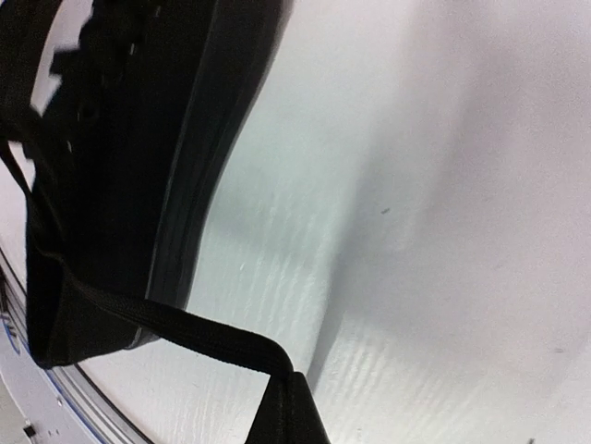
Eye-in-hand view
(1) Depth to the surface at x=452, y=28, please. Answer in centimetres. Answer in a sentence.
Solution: In this image, the depth of the surface at x=452, y=28 is roughly 8.5 cm.
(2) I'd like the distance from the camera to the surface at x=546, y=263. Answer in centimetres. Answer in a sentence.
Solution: In this image, the depth of the surface at x=546, y=263 is roughly 8.2 cm.
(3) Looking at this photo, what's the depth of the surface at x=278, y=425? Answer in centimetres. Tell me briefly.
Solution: The surface at x=278, y=425 is at a depth of 6.2 cm.
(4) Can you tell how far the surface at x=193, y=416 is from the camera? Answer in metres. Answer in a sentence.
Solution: In this image, the depth of the surface at x=193, y=416 is roughly 0.170 m.
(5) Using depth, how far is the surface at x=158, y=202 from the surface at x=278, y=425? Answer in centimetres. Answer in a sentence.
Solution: A straight line from the surface at x=158, y=202 to the surface at x=278, y=425 would be 8.6 cm long.
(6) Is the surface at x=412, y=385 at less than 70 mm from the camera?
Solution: No.
